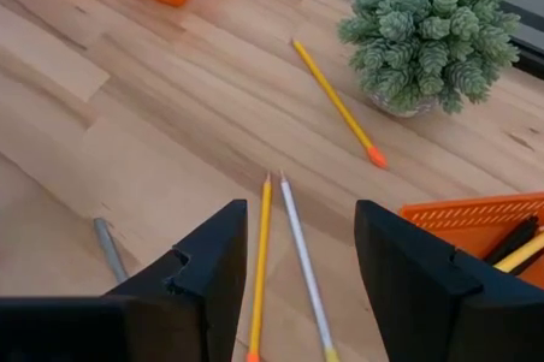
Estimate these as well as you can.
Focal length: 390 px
1. Does the bin at pixel (507, 247) lie more than 0.56 m away from the gripper's fingertips in a direct line? True or false?
false
2. Moving the bin at pixel (507, 247) toward the plant at pixel (435, 25): up or down, as seen in the picture?
up
3. Would the fingertips end up beyond the plant at pixel (435, 25) if the gripper moved forward exactly 0.33 m? True or false?
true
